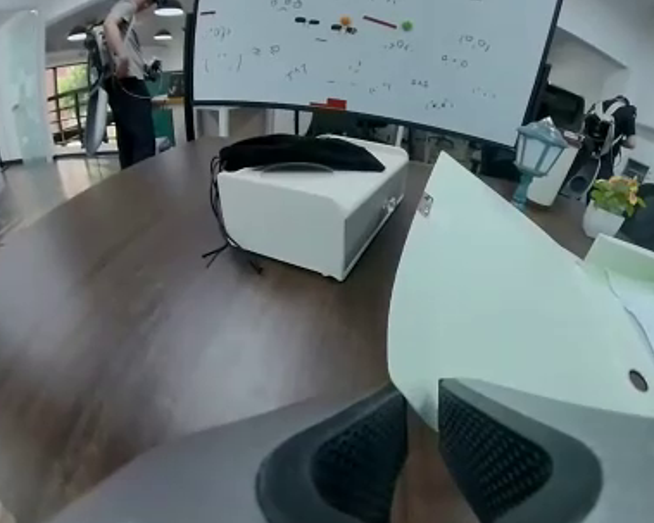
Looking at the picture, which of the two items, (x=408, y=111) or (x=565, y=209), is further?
(x=408, y=111)

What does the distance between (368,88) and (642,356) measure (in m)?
0.92

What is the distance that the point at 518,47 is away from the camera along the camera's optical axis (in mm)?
511

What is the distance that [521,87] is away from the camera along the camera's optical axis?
575mm

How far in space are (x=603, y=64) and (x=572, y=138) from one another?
412.0 centimetres

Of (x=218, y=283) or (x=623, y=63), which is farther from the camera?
(x=623, y=63)

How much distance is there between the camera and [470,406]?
0.07 meters

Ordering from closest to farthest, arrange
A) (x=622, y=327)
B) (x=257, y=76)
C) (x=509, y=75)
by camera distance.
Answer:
(x=622, y=327)
(x=509, y=75)
(x=257, y=76)

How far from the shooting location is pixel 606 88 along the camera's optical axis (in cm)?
170.0

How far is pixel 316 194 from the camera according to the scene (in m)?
0.22

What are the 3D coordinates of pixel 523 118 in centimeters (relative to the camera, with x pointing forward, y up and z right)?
(62.7, 49.8, 62.0)

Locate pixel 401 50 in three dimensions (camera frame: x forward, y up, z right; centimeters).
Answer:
(64.2, 64.6, 17.8)

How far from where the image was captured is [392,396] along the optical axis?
0.09 meters

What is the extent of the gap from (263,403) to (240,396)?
17 millimetres

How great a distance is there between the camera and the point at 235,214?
27.8 cm

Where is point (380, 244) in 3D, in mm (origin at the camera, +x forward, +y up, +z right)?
(314, 21, 64)

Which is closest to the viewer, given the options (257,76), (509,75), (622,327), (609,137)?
(622,327)

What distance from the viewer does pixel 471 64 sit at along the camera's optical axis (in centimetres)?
59.6

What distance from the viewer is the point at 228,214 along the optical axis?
28.3cm

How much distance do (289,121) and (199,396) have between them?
118.33 inches

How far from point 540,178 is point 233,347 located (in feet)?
2.04

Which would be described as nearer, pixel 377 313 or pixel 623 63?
pixel 377 313

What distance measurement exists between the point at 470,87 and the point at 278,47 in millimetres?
629
